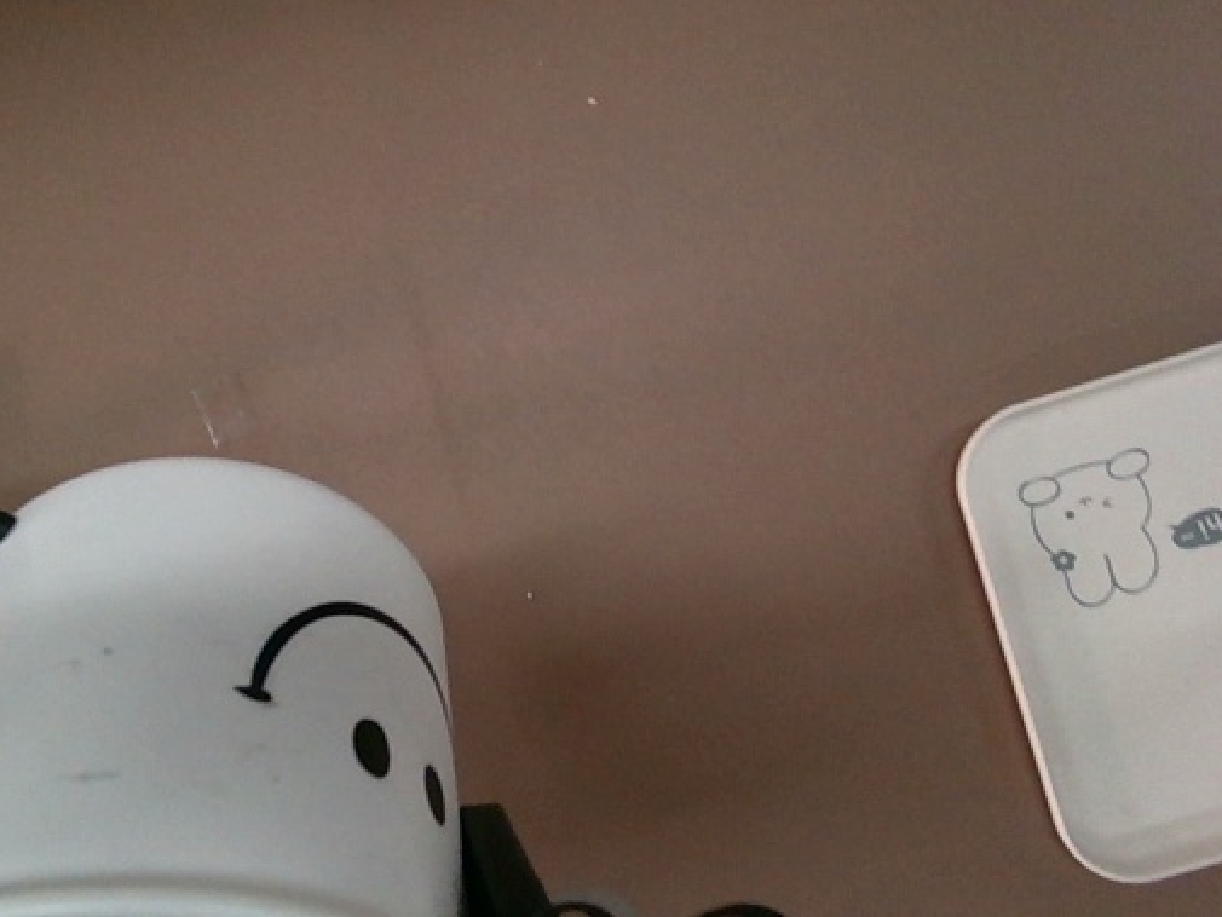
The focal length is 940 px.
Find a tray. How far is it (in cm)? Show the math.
Position in the image: (1167, 639)
Edge pixels: (1120, 373), (1120, 881)
Size in the image = 881 − 373 = 508 px
Physical size ≈ 22.6 cm
Distance from the camera = focal length × physical size / size in the image = 940 × 22.6 / 508 = 41.8 cm
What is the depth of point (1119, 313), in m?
0.41
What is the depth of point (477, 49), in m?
0.42
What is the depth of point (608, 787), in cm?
42.8
